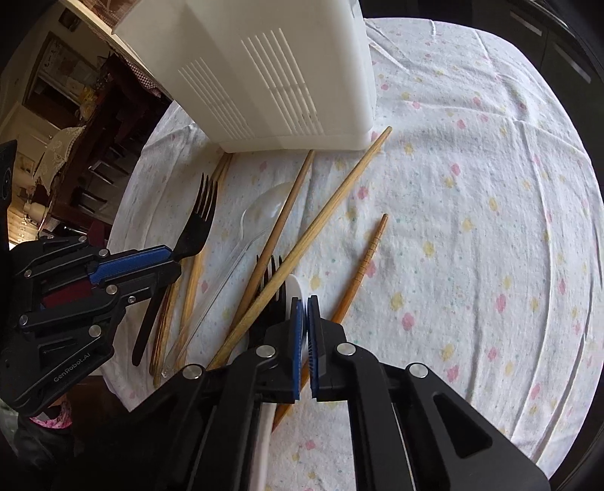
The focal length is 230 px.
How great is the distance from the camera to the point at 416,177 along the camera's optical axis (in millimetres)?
134

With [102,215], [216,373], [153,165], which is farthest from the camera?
[102,215]

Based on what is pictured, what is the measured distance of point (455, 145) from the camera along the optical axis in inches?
5.02

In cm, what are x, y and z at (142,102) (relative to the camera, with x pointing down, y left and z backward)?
(-102.3, 109.3, -109.3)

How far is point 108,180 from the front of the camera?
1996 mm

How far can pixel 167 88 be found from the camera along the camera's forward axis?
0.372 ft

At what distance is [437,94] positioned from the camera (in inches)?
5.58

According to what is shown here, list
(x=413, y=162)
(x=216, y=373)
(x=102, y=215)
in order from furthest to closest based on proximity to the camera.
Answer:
(x=102, y=215) → (x=413, y=162) → (x=216, y=373)

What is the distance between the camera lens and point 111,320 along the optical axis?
81 millimetres

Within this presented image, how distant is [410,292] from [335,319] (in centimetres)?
4.5

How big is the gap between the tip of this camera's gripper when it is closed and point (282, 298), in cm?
1.7

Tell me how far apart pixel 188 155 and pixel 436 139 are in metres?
0.245

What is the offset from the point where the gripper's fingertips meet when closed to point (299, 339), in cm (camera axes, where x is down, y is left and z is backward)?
(0.0, 0.1, 4.1)

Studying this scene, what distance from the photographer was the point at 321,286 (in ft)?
0.453

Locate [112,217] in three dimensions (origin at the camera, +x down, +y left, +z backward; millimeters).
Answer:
(-326, 1903, -1775)

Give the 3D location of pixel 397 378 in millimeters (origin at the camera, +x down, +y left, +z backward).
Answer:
(45, -34, -68)

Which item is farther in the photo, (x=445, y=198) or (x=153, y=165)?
(x=153, y=165)

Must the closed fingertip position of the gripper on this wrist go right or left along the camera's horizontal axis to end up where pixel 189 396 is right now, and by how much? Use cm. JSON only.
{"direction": "left", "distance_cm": 3.5}

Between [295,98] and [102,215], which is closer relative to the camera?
[295,98]

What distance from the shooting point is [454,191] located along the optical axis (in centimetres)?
12.2

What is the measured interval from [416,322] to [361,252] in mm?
52

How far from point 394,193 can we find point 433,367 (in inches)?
4.24

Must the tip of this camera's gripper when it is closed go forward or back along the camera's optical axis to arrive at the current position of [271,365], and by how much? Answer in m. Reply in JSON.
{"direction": "back", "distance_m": 0.055}

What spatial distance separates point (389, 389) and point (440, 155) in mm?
147

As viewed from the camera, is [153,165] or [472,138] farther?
[153,165]

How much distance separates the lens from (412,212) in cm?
13.0
